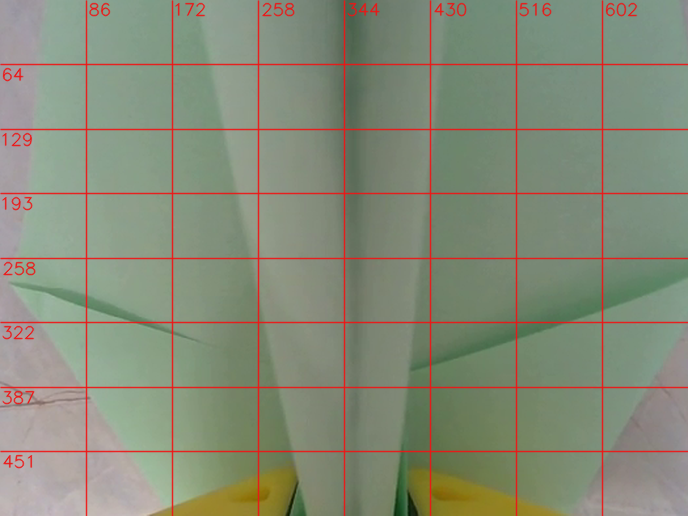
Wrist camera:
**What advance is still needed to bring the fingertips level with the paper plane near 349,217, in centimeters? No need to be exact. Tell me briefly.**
That'd be 1 cm.

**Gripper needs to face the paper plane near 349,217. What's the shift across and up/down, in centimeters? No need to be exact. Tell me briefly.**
Shift 0 cm left and 5 cm up.

